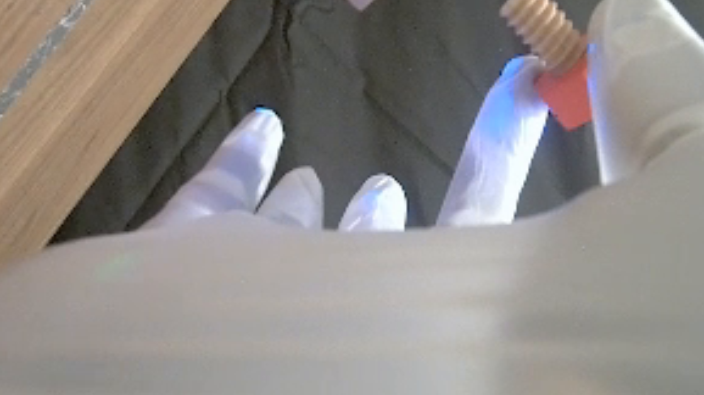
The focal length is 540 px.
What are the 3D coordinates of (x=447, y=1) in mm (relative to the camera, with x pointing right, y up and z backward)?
(122, 229, -674)

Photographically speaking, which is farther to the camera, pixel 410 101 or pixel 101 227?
pixel 410 101

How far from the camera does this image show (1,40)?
29.6cm

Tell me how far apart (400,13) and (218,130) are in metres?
0.256

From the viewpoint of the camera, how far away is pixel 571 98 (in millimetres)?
128

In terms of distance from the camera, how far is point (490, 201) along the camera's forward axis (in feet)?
0.431

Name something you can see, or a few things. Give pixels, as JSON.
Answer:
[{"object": "screw", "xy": [546, 52]}]

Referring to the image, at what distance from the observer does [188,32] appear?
1.823 feet

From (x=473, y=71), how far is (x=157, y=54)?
372 mm

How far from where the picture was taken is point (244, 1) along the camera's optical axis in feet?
2.037

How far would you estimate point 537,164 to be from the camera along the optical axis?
691mm

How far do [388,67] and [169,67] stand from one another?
0.248 m

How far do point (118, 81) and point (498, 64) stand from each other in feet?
1.457

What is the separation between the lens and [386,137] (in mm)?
649

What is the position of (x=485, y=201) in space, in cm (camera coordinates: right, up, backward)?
(3.3, -0.1, -13.1)

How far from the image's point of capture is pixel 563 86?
12.8cm
